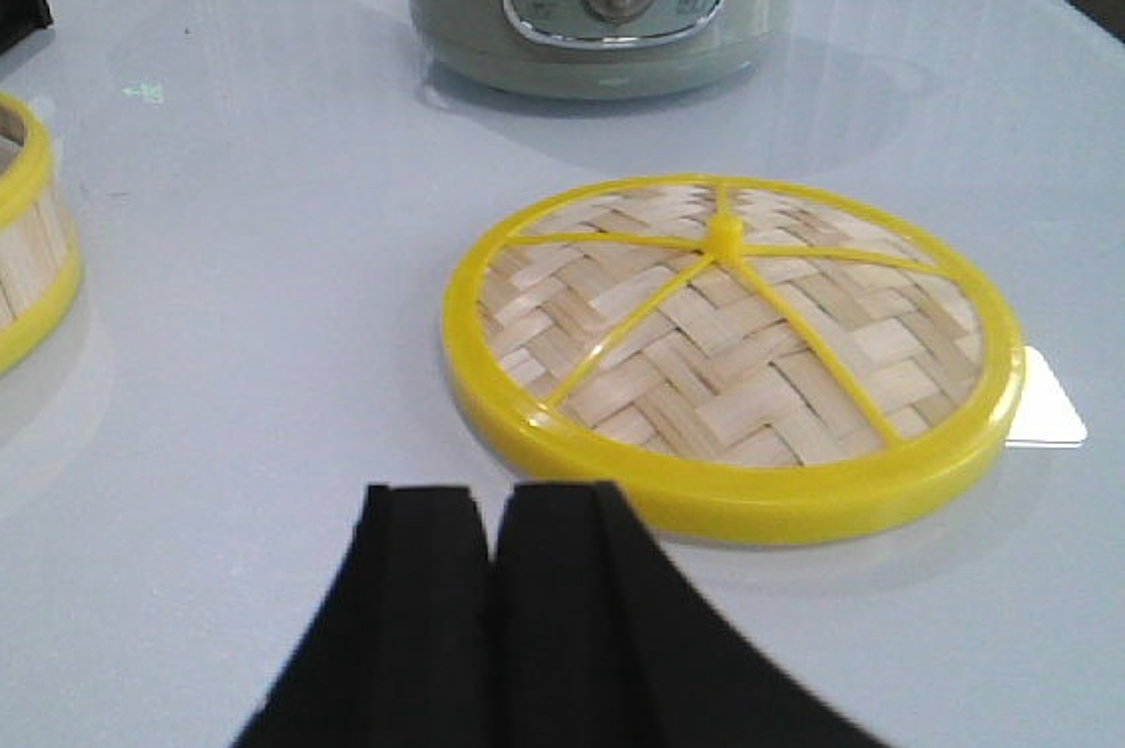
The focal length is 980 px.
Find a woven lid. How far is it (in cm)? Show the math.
Pixel: (763, 355)
Endpoints: (445, 322), (1018, 394)
Size in the image = √((1018 − 445)² + (394 − 322)²) = 578 px
True size ≈ 20.4 cm
Depth = focal length × true size ÷ size in the image = 980 × 20.4 ÷ 578 = 34.6 cm
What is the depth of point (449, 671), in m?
0.082
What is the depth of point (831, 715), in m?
0.071
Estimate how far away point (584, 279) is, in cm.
38.2
